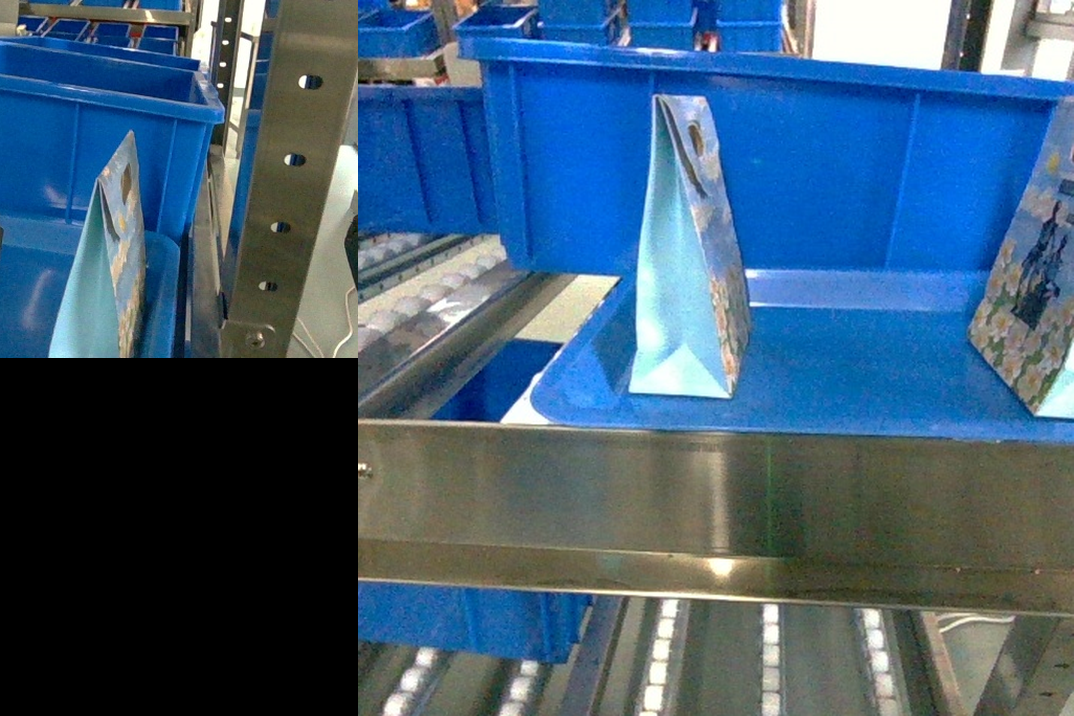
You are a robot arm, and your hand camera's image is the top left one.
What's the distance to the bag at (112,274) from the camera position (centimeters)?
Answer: It's roughly 23.6 cm from the lens.
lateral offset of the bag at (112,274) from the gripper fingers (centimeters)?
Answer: Close to 2.3 cm left.
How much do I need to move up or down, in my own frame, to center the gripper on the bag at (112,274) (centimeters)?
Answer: Shift 12.1 cm down to line up.
